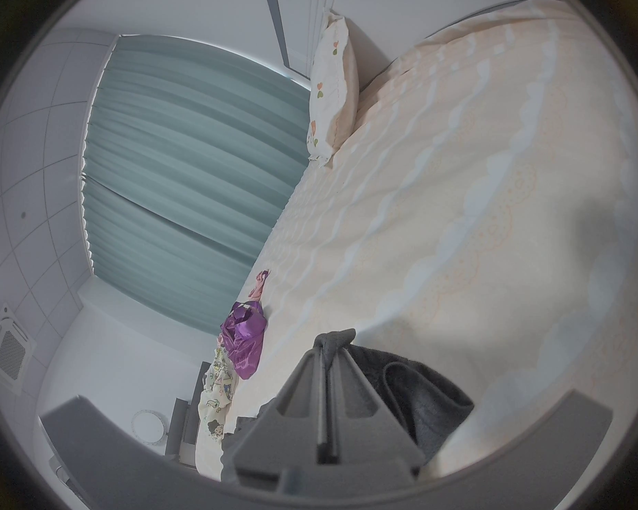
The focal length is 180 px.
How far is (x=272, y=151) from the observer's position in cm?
125.5

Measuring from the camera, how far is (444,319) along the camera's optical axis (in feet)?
0.242

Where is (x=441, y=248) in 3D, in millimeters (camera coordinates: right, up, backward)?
(72, 4, -91)

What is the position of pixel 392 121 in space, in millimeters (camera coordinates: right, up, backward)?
(112, 203, -221)

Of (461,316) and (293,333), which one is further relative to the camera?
(293,333)

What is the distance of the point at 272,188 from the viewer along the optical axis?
4.646ft

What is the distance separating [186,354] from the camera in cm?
200.8

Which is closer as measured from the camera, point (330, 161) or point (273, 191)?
point (330, 161)

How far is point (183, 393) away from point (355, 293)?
2997 mm

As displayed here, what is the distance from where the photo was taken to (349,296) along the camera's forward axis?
0.151 meters

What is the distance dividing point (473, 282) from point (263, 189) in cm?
155.2

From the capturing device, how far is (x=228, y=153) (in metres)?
1.212

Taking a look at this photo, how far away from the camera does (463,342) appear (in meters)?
0.060

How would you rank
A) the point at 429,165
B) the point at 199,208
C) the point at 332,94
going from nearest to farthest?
the point at 429,165 < the point at 332,94 < the point at 199,208

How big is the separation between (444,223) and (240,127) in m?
1.559

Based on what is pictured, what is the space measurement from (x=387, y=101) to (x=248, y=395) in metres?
0.639

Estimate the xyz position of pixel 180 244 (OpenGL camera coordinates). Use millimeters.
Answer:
(-1449, 118, -1570)

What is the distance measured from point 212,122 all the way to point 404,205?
5.319ft

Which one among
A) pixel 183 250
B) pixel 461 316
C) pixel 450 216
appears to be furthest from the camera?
pixel 183 250

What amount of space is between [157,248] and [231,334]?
1937mm

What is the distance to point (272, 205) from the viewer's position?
1.495 m

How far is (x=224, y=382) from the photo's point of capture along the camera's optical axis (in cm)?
37.2
